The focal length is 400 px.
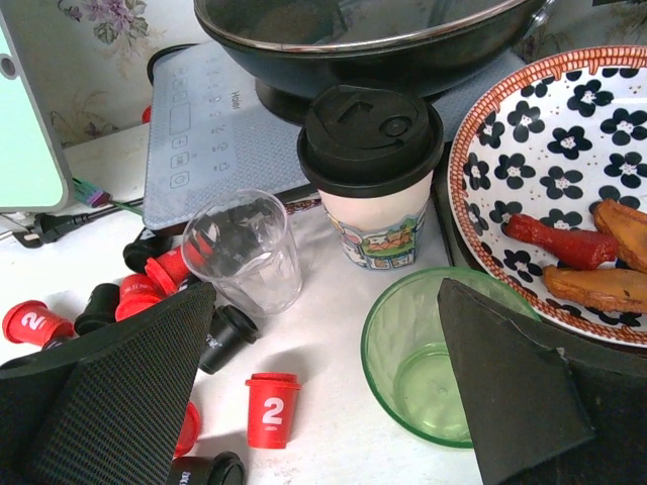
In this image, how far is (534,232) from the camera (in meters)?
0.25

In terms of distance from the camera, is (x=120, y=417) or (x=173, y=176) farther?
(x=173, y=176)

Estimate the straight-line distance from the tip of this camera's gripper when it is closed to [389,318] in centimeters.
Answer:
7.7

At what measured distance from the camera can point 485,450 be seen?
0.11m

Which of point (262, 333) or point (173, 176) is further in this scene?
point (173, 176)

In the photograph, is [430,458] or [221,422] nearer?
[430,458]

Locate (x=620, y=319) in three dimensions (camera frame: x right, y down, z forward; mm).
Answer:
(164, 42, 220)

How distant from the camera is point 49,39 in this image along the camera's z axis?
44.7 cm

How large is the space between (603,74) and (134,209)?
416 mm

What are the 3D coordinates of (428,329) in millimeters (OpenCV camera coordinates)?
(63, 53, 245)

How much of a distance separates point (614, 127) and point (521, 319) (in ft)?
0.84

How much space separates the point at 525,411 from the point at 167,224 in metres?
0.29

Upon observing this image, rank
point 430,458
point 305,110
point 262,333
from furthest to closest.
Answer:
point 305,110 → point 262,333 → point 430,458

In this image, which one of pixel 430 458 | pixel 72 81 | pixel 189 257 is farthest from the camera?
pixel 72 81

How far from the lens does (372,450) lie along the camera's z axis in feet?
0.79

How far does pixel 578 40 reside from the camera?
1.295 feet

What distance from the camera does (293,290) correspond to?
29.5cm

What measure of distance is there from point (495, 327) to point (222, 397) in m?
0.23

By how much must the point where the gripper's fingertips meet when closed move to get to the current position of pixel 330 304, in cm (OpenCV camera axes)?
(0.8, 2.7, 15.3)

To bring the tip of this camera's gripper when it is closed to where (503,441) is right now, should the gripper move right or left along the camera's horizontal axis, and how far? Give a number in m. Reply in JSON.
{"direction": "right", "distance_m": 0.049}

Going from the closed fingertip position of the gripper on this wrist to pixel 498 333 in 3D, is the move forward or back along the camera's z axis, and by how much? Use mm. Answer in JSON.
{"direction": "back", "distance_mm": 51}

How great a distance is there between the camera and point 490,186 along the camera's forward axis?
27.9 centimetres

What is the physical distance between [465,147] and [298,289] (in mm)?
158

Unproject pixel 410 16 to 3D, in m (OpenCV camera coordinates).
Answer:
(0.076, -0.204, 0.352)

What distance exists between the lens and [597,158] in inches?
10.83

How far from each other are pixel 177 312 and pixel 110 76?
49.0 cm

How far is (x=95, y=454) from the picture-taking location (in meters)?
0.08
